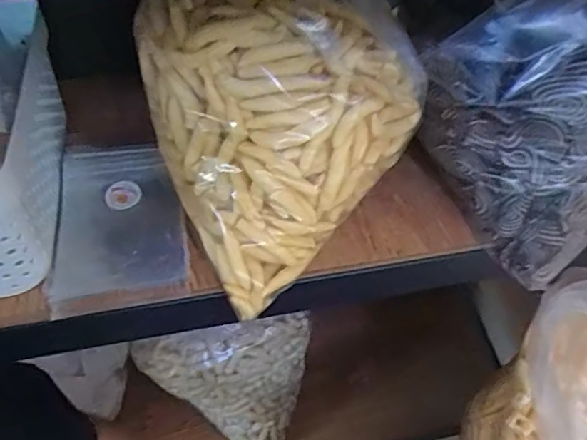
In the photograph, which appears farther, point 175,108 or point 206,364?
point 206,364

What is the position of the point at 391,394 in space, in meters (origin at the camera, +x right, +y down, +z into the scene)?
(0.167, 0.295, 0.899)

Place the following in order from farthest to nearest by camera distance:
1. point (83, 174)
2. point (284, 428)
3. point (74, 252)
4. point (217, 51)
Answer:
point (284, 428) → point (83, 174) → point (74, 252) → point (217, 51)

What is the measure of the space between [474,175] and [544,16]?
12.9 cm

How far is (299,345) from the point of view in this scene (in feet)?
2.48

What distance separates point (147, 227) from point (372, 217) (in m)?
0.20

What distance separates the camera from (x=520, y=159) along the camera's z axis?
0.40m

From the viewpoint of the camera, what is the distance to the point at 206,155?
38.3 cm

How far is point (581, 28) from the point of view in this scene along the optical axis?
0.38 metres

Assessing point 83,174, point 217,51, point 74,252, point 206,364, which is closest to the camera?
point 217,51

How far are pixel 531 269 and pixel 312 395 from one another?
1.791ft

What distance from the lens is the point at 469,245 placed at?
1.477 ft

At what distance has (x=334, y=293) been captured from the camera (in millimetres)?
451

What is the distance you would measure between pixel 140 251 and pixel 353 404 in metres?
0.58

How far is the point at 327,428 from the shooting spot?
861 millimetres

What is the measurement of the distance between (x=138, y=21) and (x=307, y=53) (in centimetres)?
13.1

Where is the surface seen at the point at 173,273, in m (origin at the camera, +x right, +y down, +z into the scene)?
(-0.092, 0.041, 0.412)

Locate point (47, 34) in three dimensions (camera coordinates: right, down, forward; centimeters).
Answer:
(-22.3, -16.8, 48.0)

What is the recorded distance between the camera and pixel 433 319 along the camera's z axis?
0.98 meters

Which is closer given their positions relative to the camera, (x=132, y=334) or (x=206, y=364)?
(x=132, y=334)

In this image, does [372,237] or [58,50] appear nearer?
[372,237]

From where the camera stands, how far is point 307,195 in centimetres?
38.1

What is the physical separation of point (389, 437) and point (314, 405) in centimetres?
13.0
